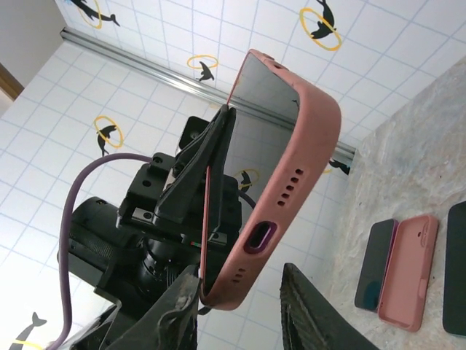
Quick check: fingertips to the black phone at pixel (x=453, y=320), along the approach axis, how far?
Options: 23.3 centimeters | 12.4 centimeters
12.4 centimeters
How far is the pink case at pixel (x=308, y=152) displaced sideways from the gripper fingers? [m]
0.018 meters right
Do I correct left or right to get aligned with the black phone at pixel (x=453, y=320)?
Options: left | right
right
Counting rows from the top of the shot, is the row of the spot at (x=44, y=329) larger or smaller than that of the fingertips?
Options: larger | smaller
larger
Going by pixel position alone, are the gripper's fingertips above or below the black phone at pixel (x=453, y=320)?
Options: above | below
above
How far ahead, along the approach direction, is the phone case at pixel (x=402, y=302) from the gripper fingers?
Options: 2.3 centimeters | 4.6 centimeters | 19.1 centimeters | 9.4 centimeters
19.1 centimeters
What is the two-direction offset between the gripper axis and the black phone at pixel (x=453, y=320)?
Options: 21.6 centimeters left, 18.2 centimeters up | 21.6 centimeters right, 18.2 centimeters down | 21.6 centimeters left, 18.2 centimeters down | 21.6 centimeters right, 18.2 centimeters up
21.6 centimeters right, 18.2 centimeters down
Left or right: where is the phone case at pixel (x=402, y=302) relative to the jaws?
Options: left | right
right
